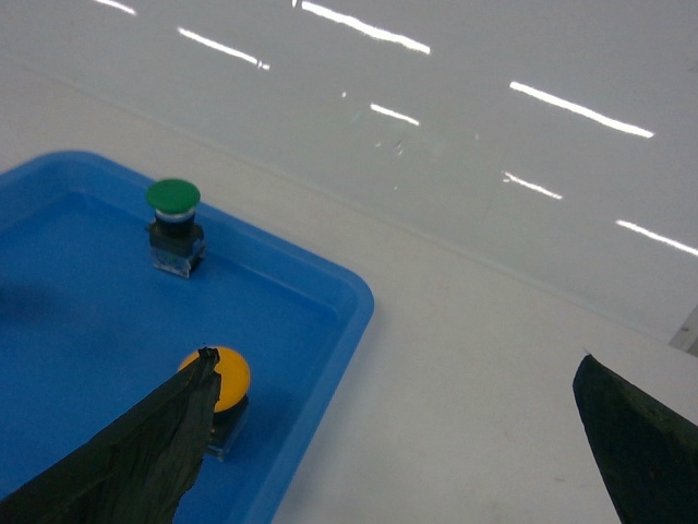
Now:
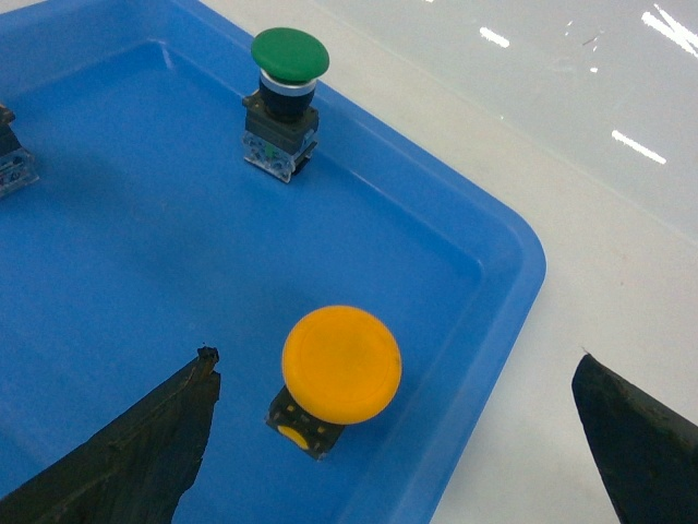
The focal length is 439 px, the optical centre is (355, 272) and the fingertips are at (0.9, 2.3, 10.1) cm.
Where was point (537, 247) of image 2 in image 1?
[367, 292]
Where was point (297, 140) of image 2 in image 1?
[188, 248]
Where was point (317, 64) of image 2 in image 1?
[193, 199]
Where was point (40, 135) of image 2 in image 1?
out of view
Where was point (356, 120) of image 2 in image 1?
[233, 226]
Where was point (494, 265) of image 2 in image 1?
[344, 309]
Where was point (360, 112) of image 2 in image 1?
[235, 220]
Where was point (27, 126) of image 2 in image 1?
out of view
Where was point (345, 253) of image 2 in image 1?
[235, 320]
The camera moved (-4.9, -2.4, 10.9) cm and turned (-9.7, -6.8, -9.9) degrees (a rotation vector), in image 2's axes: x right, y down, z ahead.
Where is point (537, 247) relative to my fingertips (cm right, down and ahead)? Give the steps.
Match in image 1: (367, 292)
Lens distortion: small
With the camera's turn undone = (367, 292) rotated by (9.7, 6.8, 9.9) degrees = (422, 224)
Disparity in x = 422 - 537 = -115 px
Pixels from centre = 422 - 355 = 67 px
Depth = (focal length · move right - pixels from centre · move ahead) / disparity = (439 · (-4.9) - 67 · 10.9) / (-115) = (-2151.1 - 730.3) / (-115) = -2881.4 / (-115) = 25.1 cm
Right of the camera = (x - centre x) · depth / focal length = (537 - 355) · 25.1 / 439 = 10.4 cm
Down from the camera = (y - centre y) · depth / focal length = (247 - 272) · 25.1 / 439 = -1.4 cm
Offset = (right, down, depth) - fingertips = (10.4, -1.4, 25.1) - (0.9, 2.3, 10.1) = (9.5, -3.7, 15.0) cm
Would closing now pinch that exact spot? no
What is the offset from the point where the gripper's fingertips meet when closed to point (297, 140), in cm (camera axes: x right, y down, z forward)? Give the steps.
Match in image 1: (188, 248)
Lens distortion: small
With the camera's turn undone = (188, 248) rotated by (9.7, 6.8, 9.9) degrees = (254, 151)
Disparity in x = 254 - 297 = -43 px
Pixels from centre = 254 - 355 = -101 px
Depth = (focal length · move right - pixels from centre · move ahead) / disparity = (439 · (-4.9) - (-101) · 10.9) / (-43) = (-2151.1 - (-1100.9)) / (-43) = -1050.2 / (-43) = 24.4 cm
Right of the camera = (x - centre x) · depth / focal length = (297 - 355) · 24.4 / 439 = -3.2 cm
Down from the camera = (y - centre y) · depth / focal length = (140 - 272) · 24.4 / 439 = -7.3 cm
Offset = (right, down, depth) - fingertips = (-3.2, -7.3, 24.4) - (0.9, 2.3, 10.1) = (-4.1, -9.6, 14.3) cm
Would closing now pinch that exact spot? no
